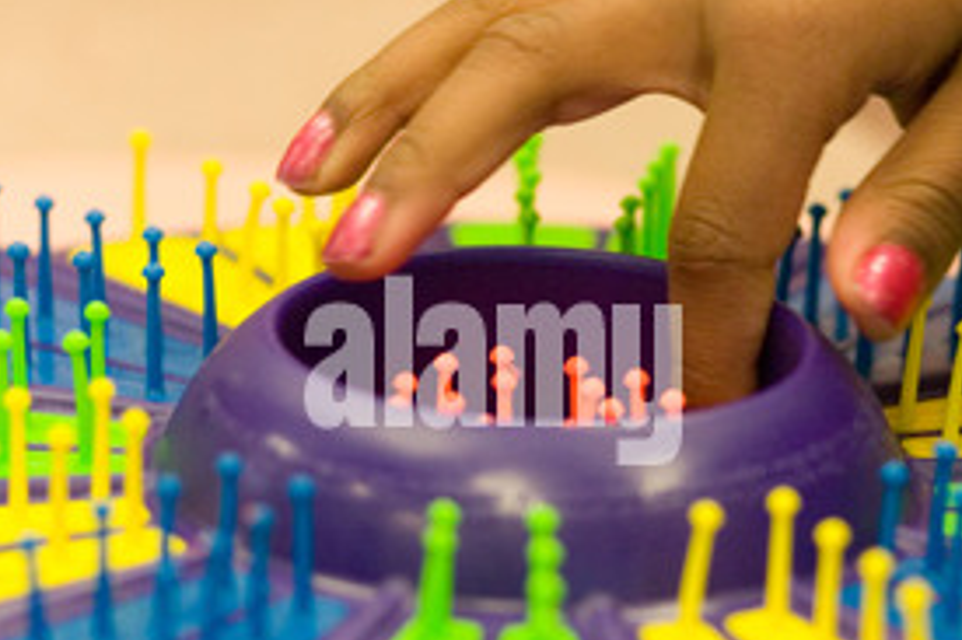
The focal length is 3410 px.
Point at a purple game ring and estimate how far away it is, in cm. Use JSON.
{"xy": [529, 459], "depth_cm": 46.0}
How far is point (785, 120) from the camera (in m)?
0.49
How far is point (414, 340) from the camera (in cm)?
53.0
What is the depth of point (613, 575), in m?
0.46
